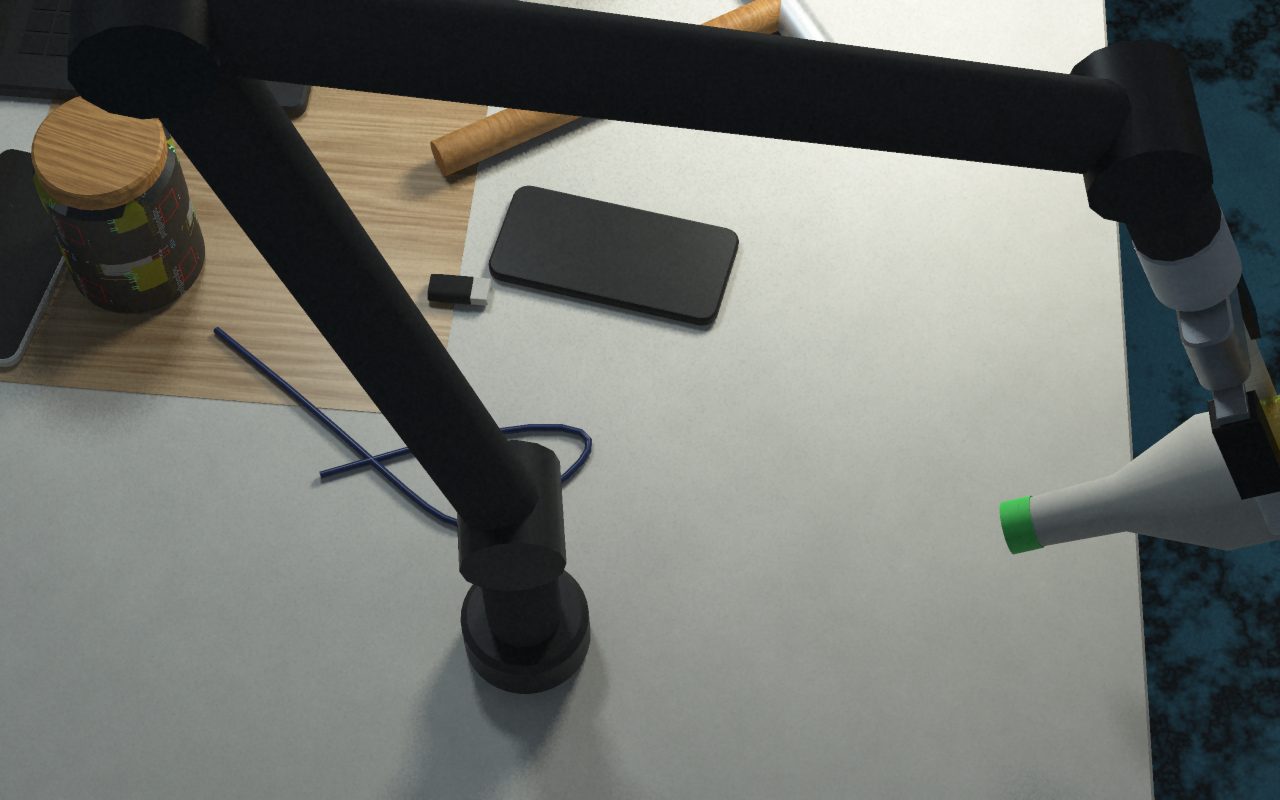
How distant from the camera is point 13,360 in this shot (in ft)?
5.025

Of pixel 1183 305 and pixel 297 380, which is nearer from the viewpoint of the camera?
pixel 1183 305

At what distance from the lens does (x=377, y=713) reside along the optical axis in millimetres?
1413

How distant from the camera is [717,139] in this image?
1615 millimetres

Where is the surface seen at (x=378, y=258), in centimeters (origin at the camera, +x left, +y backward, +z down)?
(11.6, -108.1, -6.3)

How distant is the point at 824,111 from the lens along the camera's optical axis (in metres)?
1.016

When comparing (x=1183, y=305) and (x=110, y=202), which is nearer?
(x=1183, y=305)

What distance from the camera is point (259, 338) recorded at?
154.3 cm

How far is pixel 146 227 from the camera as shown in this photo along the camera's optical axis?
147.8cm

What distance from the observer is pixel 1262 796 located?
2.284 meters

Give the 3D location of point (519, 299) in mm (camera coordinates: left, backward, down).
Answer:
(77, -1555, -64)

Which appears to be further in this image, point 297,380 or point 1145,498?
point 297,380

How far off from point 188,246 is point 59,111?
0.386 ft

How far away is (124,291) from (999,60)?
601 millimetres

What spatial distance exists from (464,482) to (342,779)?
10.28 inches

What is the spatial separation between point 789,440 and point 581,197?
0.725ft

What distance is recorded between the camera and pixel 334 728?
1409 mm
